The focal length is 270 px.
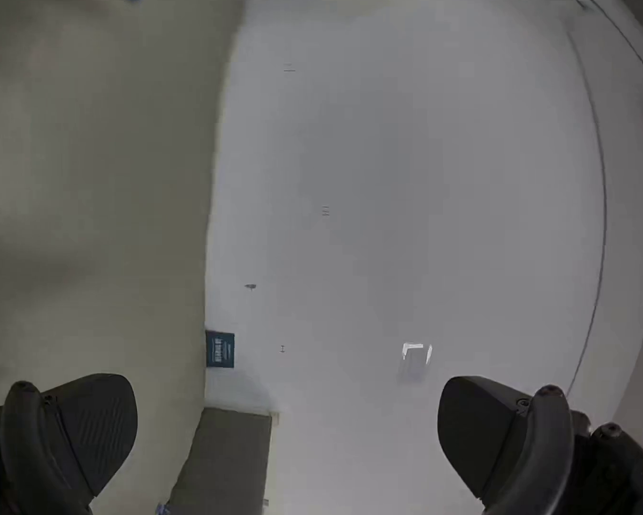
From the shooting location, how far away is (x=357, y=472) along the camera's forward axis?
126.2cm

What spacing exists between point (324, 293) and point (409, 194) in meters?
0.561

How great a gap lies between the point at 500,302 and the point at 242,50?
176.7 centimetres

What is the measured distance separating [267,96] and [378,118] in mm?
490

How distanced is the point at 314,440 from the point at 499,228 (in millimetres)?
1417

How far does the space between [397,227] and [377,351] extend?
1.822ft

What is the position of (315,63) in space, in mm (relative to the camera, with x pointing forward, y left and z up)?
(1009, 8, 862)

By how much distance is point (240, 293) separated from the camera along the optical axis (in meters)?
1.079

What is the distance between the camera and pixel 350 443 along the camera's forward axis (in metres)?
1.227

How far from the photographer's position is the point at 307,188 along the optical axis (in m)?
1.065

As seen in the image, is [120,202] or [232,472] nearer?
[120,202]

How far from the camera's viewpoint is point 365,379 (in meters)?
1.189

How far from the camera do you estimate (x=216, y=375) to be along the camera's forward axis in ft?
3.620

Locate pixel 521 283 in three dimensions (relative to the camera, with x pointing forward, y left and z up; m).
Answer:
(1.240, -1.108, -0.149)

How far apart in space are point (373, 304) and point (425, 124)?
0.847m

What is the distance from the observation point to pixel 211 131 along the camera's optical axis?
0.892m

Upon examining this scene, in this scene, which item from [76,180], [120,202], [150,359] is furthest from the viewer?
[150,359]

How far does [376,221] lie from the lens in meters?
1.114

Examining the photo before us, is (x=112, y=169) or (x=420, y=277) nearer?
(x=112, y=169)

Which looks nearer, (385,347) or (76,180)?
(76,180)

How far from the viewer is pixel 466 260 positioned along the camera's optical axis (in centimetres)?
118.4

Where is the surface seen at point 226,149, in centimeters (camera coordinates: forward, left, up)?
(100.3, 38.3, 44.1)

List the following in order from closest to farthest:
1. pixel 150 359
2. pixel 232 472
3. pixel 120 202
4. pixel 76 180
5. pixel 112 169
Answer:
pixel 76 180, pixel 112 169, pixel 120 202, pixel 150 359, pixel 232 472
